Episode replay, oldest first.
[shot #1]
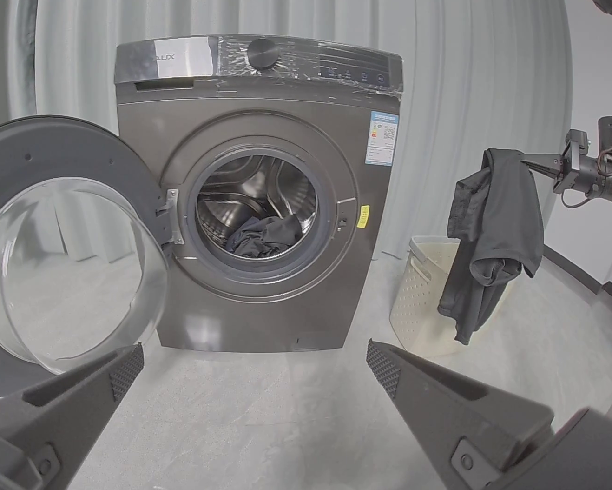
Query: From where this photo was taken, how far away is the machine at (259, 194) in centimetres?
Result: ~79 cm.
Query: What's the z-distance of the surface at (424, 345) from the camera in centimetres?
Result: ~79 cm.
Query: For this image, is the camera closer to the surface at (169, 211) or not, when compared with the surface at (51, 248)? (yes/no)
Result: Yes.
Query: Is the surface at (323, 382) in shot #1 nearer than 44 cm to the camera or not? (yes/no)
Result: No.
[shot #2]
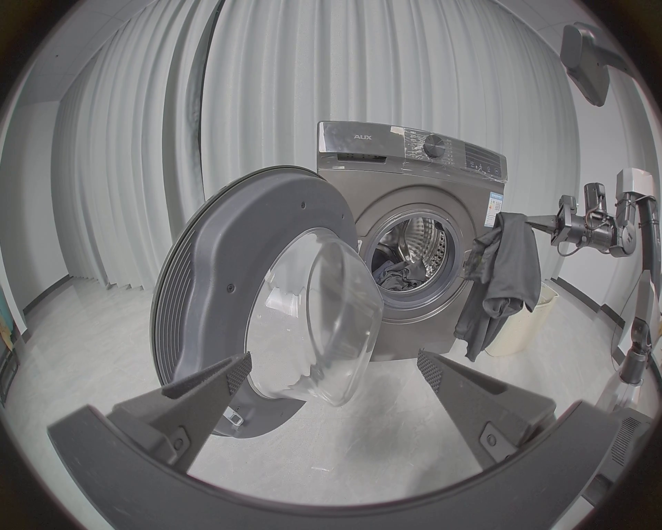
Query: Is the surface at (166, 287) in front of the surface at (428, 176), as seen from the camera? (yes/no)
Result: Yes.
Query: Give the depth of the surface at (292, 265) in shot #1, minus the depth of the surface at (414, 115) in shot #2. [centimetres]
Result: -17 cm.
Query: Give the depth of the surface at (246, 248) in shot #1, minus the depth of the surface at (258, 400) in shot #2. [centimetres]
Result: 49 cm.
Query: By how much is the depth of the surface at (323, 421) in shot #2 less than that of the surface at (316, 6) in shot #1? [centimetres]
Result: 23 cm.
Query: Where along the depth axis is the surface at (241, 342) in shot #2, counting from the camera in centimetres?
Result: ~16 cm.
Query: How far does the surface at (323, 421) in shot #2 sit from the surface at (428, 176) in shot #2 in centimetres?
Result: ~82 cm.
